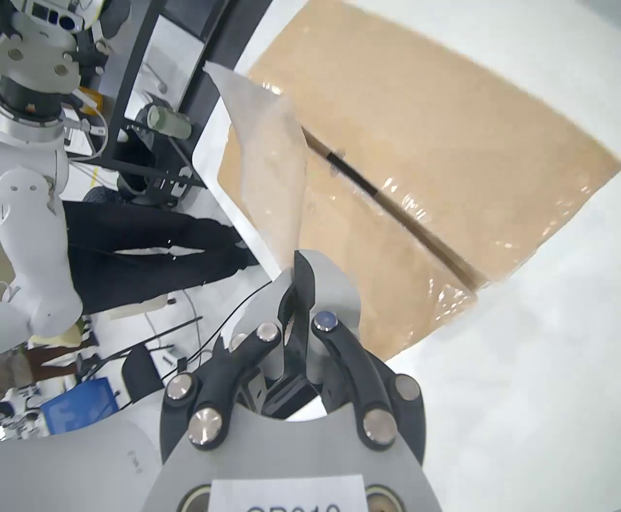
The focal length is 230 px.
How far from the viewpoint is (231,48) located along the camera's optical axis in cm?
75.1

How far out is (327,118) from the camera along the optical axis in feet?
0.687

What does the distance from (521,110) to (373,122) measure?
0.337 ft

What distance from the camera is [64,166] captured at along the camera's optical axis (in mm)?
300

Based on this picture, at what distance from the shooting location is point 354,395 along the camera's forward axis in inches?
2.51

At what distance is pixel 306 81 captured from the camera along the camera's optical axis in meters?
0.220

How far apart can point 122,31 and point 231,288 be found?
1147mm

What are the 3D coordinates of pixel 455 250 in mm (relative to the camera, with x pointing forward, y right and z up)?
(159, 105, 4)

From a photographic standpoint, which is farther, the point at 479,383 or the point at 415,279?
the point at 479,383

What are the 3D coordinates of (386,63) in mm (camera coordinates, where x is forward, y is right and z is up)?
(187, 71, 165)

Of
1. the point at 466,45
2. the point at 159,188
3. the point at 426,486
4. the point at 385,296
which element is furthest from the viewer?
the point at 159,188

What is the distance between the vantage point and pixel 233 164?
1.001 feet

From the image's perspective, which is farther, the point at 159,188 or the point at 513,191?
the point at 159,188

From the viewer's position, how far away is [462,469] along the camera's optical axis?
31.4 cm

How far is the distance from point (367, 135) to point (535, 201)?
0.127 metres

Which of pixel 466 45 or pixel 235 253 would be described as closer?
pixel 466 45

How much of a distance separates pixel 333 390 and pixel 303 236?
186 mm

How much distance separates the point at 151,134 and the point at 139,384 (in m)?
1.182

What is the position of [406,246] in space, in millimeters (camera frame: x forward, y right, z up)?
(194, 86, 8)

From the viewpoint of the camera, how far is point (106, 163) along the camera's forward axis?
606 millimetres

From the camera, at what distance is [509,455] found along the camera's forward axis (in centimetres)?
29.5

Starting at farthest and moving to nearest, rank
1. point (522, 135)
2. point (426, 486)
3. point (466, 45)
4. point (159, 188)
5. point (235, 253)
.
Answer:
point (159, 188) → point (235, 253) → point (466, 45) → point (522, 135) → point (426, 486)

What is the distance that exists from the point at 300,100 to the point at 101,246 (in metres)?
0.707
